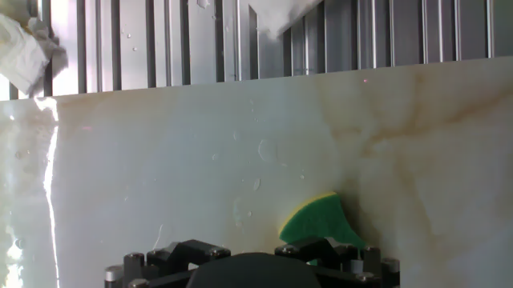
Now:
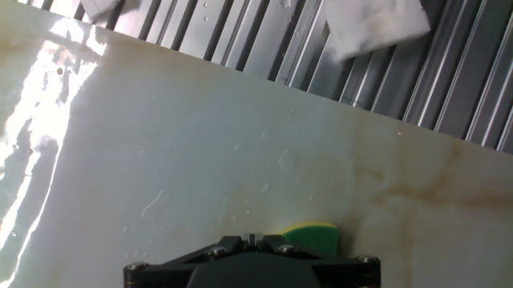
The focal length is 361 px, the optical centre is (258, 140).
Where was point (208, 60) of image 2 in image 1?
[154, 86]
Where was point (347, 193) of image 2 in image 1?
[334, 157]
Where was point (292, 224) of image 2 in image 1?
[295, 207]
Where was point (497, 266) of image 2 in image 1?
[500, 167]
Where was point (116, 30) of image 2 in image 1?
[55, 94]
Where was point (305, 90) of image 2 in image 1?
[256, 77]
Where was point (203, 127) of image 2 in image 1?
[175, 151]
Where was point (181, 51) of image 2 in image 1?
[124, 89]
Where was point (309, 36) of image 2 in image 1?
[238, 25]
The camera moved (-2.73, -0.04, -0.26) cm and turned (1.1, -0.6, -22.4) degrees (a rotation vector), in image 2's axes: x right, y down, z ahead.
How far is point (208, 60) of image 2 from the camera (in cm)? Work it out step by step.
In image 1: (154, 86)
Lens distortion: small
Corrected for the turn = (154, 86) rotated by (-1.1, 0.6, 22.4) degrees = (185, 58)
Disparity in x = 185 - 208 = -23 px
Pixels from centre = 185 - 258 = -73 px
Depth = (focal length · move right - pixels from centre · move ahead) / disparity = (361 · (-2.73) - (-73) · (-0.26)) / (-23) = (-985.53 - 18.98) / (-23) = -1004.51 / (-23) = 43.7 cm
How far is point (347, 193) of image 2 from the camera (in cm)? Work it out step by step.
In image 1: (334, 157)
Lens distortion: small
Corrected for the turn = (334, 157) rotated by (-1.1, 0.6, 22.4) degrees = (324, 192)
Disparity in x = 324 - 347 = -23 px
Pixels from centre = 324 - 258 = 66 px
Depth = (focal length · move right - pixels from centre · move ahead) / disparity = (361 · (-2.73) - 66 · (-0.26)) / (-23) = (-985.53 - (-17.16)) / (-23) = -968.37 / (-23) = 42.1 cm
